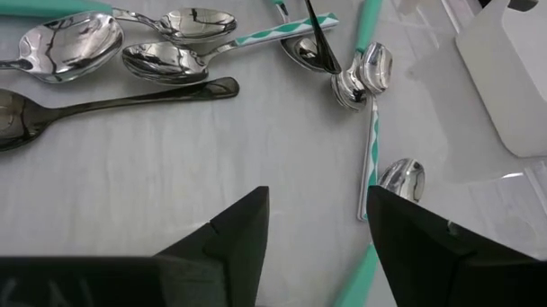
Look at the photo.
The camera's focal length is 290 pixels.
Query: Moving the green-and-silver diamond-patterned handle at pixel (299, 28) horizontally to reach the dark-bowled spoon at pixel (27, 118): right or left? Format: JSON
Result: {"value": "left"}
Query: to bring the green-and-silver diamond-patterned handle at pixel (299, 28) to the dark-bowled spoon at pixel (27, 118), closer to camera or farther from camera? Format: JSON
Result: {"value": "closer"}
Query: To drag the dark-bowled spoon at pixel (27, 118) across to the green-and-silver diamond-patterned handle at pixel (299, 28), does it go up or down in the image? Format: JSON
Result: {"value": "up"}
